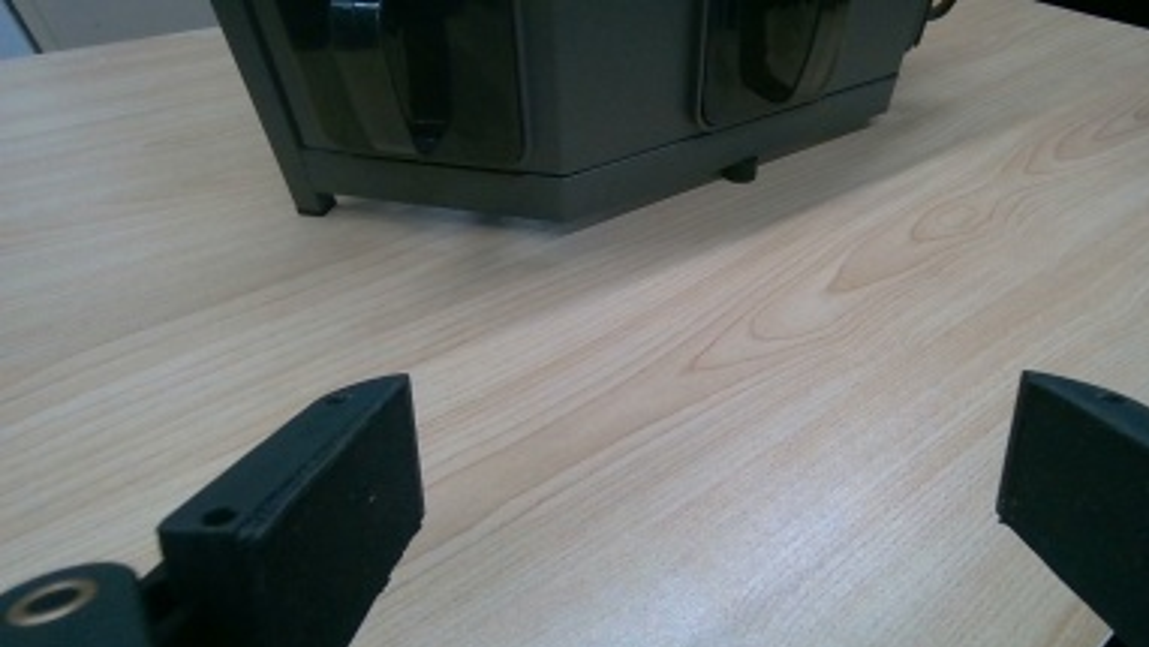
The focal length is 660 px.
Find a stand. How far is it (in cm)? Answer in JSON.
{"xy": [576, 91], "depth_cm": 21.8}
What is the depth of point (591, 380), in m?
0.206
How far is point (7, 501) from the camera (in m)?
0.166
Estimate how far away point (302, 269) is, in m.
0.243
